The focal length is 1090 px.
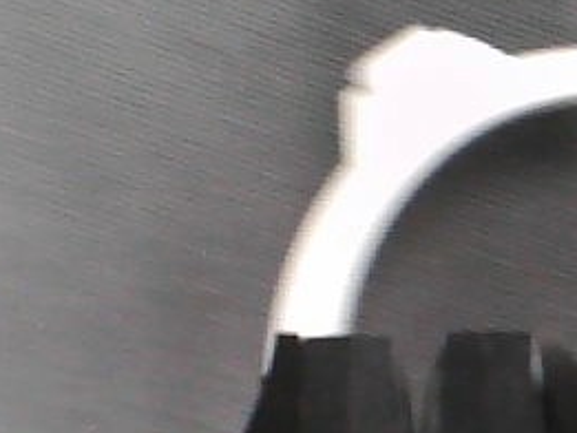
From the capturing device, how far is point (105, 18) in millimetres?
218

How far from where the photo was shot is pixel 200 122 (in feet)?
0.70

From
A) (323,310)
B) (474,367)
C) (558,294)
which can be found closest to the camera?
(474,367)

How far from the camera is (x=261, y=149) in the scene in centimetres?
21.1

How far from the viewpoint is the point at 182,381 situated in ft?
0.70

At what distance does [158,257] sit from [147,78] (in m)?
0.04

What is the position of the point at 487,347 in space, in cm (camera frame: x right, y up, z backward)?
(1.8, -1.2, -10.0)

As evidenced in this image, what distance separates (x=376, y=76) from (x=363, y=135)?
0.01 m

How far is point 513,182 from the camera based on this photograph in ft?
0.67

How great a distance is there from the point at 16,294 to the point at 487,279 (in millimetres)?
91

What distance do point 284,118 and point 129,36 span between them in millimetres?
35

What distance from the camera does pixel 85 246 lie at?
218mm

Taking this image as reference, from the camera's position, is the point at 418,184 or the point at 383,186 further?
the point at 418,184

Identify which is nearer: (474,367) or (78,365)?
(474,367)

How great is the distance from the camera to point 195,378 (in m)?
0.21

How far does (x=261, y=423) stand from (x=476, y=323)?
116 mm

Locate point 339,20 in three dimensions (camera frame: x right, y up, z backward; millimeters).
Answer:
(10, 38, -209)

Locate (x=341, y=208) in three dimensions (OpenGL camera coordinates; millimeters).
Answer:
(9, 1, -179)

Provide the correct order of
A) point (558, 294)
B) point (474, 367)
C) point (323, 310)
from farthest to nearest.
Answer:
point (558, 294)
point (323, 310)
point (474, 367)

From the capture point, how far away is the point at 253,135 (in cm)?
21.2

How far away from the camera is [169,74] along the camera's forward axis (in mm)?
215

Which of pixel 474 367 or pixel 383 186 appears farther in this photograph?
pixel 383 186

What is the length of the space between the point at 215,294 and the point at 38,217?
38mm
